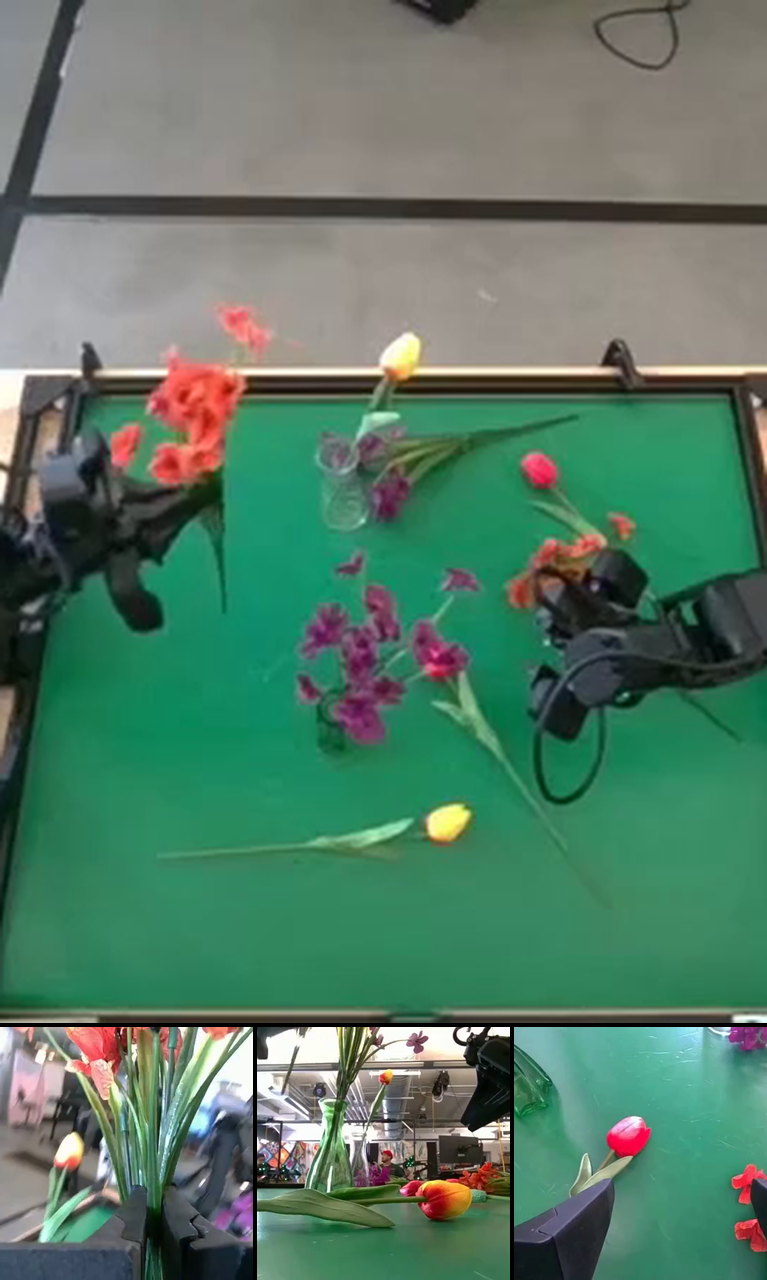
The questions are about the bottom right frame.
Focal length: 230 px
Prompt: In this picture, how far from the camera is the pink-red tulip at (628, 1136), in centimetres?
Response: 22.1

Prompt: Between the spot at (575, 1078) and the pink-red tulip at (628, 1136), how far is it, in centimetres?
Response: 11.7

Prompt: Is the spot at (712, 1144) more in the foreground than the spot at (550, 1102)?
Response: Yes

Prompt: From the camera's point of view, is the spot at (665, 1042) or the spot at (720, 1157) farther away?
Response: spot at (665, 1042)

